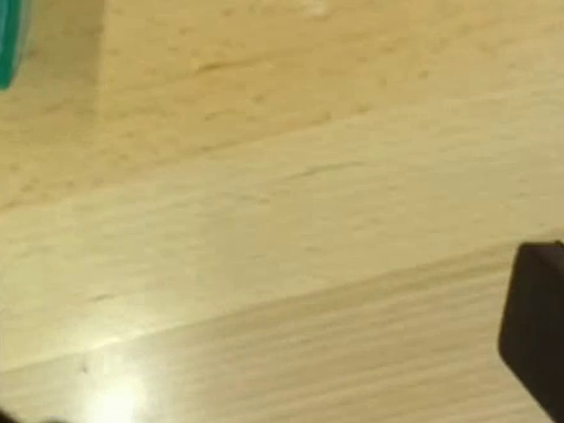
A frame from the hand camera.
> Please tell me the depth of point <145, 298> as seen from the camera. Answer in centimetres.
Roughly 23.1 centimetres
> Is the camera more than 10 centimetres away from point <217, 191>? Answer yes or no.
Yes
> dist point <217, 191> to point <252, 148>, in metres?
Roughly 0.013 metres
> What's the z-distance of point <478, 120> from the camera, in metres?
Roughly 0.228 metres
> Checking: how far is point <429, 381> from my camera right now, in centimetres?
Roughly 25.3 centimetres
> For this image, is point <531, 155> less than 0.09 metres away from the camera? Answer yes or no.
No
